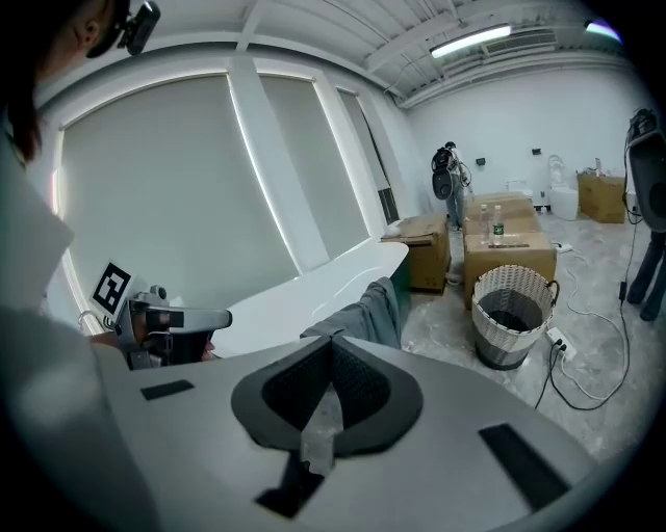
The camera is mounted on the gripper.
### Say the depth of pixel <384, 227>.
Approximately 172.0 centimetres.

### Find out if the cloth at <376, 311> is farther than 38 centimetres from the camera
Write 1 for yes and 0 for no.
1

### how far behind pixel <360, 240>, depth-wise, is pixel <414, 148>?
Estimated 66.8 centimetres.

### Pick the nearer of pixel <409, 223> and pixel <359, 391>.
Looks like pixel <359, 391>.

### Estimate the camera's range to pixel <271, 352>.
Roughly 7.4 centimetres from the viewpoint.

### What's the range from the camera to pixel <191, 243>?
79.5 centimetres from the camera.

